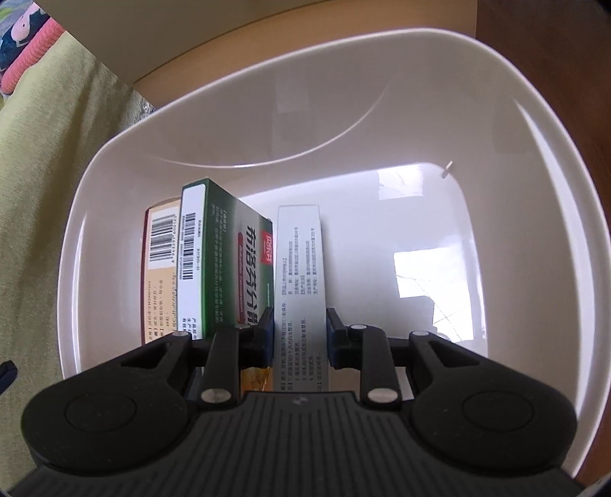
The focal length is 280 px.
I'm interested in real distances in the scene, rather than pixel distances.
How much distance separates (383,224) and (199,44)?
263mm

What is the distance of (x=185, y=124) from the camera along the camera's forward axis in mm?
167

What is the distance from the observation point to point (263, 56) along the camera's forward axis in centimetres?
25.8

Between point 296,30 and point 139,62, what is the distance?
0.597ft

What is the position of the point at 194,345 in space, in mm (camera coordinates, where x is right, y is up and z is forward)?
(-36, -34, 89)

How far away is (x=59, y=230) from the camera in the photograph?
27.8cm

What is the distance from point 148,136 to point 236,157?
6.9 cm

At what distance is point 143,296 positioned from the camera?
0.16 meters

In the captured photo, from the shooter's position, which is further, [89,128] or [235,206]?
[89,128]

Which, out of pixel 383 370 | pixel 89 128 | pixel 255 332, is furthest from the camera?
pixel 89 128

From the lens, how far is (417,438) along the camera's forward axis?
0.04m

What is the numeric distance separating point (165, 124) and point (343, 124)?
120 millimetres

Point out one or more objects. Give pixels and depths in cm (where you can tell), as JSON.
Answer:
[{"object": "dark reddish-brown wooden floor", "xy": [554, 42]}, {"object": "green box", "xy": [233, 260], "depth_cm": 15.9}, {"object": "white box", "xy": [302, 283], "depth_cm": 15.0}, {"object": "bin", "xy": [535, 161], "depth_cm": 9.2}]

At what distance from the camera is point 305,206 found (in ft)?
0.57

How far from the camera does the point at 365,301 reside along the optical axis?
187 millimetres

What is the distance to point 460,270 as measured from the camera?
0.553 ft

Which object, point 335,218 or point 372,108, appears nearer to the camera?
point 372,108

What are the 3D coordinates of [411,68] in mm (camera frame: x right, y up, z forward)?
(63, 100, 128)
